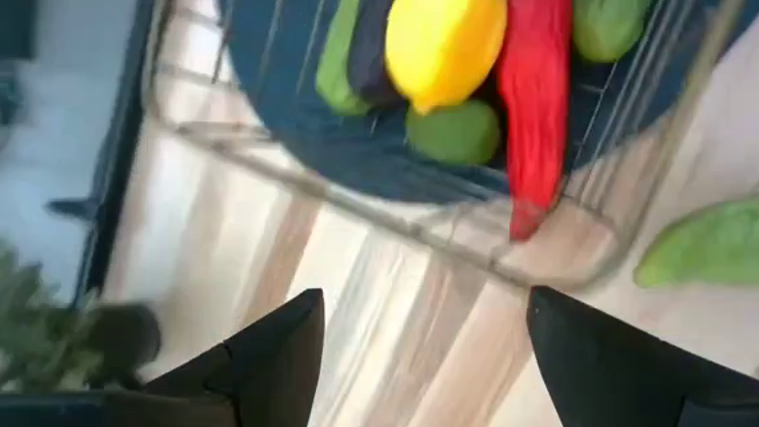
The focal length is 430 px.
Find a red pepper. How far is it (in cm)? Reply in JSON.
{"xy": [536, 90], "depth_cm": 20.4}
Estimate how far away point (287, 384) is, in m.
0.078
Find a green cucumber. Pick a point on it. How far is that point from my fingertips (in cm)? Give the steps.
Where the fingertips would meet: pixel (425, 308), depth ~ 11.0 cm
Green cucumber: pixel (742, 235), depth ~ 17.6 cm
Ahead = object depth - fingertip depth = 17.6 - 11.0 = 6.6 cm
Right of the fingertips ~ 13.7 cm
Down from the fingertips ~ -1.8 cm
Distance = sqrt(ahead**2 + right**2 + down**2) = sqrt(6.6**2 + 13.7**2 + (-1.8)**2) = 15.3 cm
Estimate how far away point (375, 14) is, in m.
0.219
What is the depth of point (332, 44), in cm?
26.1
